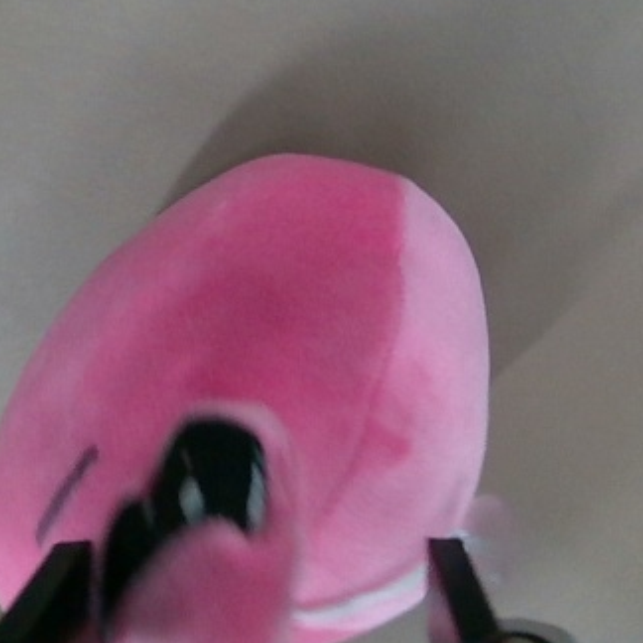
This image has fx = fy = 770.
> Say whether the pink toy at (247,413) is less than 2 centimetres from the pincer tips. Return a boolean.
false
